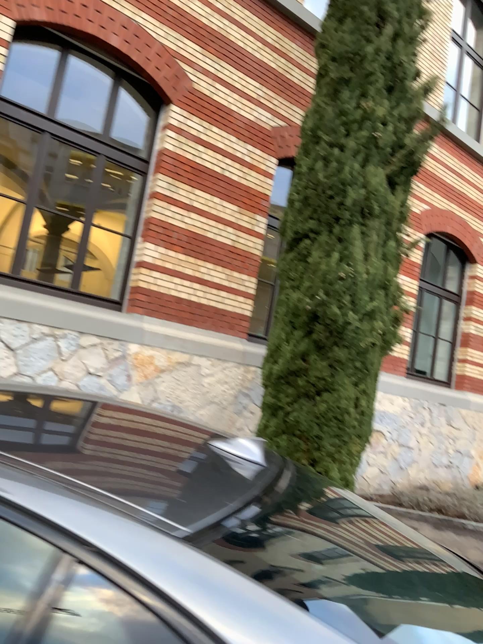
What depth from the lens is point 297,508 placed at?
4.05 ft

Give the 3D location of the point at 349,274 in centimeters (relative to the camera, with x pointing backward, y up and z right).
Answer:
(-497, 38, 101)

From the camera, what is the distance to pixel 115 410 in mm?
1376

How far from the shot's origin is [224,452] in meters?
1.37

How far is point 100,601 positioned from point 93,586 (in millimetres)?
26

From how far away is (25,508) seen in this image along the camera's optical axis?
86cm

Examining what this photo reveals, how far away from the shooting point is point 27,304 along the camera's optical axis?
197 inches

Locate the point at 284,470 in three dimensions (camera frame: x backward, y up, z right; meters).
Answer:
(-1.38, -0.40, 0.11)

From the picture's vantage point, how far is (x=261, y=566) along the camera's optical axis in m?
0.90

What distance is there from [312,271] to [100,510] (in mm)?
4252

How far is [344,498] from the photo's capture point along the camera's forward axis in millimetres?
1471

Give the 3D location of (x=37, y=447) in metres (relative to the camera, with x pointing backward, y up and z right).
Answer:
(-1.05, -0.26, -0.40)

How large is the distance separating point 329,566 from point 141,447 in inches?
20.5

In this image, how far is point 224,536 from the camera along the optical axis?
3.07 feet

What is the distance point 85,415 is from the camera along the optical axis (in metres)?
1.26
